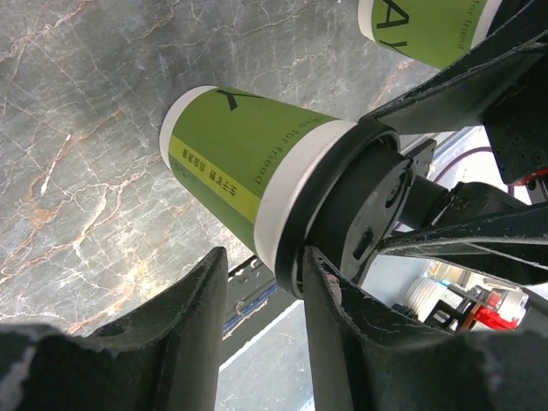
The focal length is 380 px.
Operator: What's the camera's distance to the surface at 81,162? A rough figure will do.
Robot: approximately 8 inches
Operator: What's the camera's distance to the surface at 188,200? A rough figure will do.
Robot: approximately 10 inches
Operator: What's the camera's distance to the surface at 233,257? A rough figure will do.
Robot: approximately 13 inches
